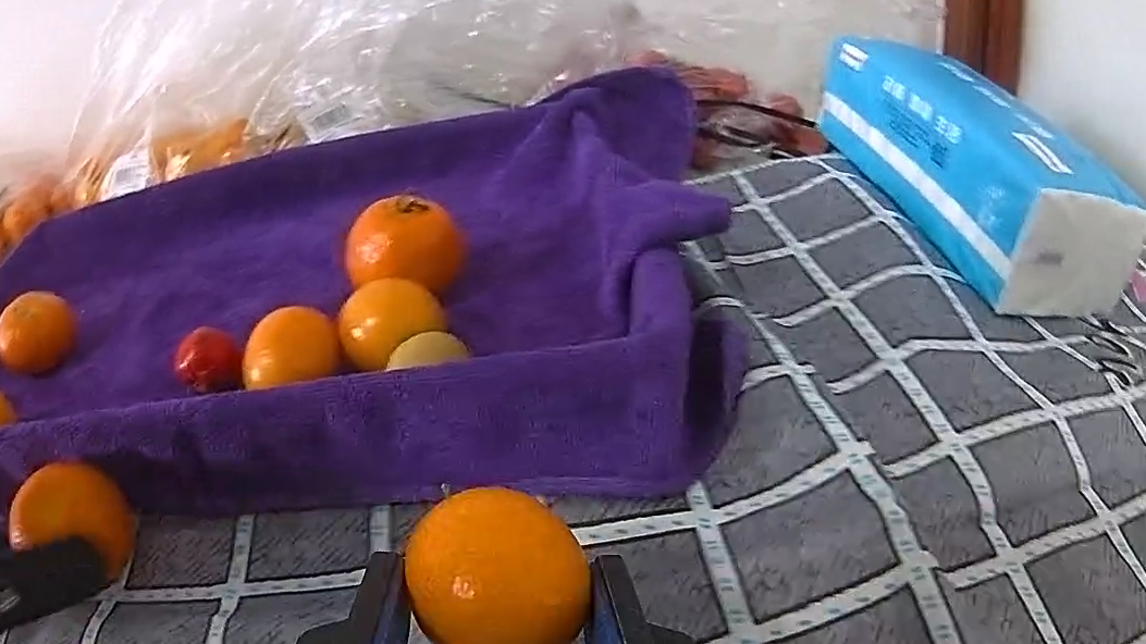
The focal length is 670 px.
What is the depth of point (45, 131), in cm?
45.0
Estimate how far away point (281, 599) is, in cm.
16.2
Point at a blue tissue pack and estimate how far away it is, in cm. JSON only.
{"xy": [1037, 224], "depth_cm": 16.4}
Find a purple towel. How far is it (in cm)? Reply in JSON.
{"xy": [595, 382], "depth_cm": 16.1}
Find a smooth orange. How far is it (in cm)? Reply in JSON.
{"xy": [498, 583], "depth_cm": 10.2}
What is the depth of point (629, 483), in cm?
16.5
